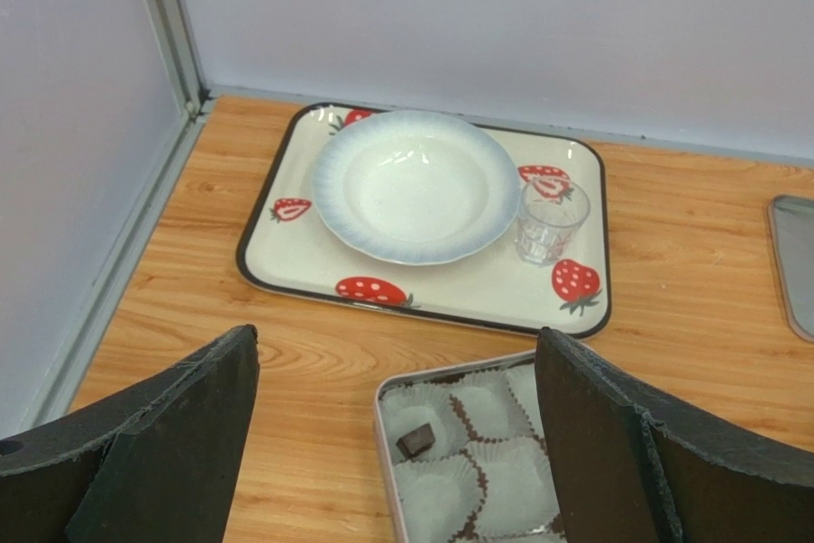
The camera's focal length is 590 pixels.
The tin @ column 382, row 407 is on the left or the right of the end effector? left
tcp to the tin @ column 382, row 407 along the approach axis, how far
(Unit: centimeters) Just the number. 13.3
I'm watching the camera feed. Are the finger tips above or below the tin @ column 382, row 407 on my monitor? above
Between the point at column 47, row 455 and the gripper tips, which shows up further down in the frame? the point at column 47, row 455
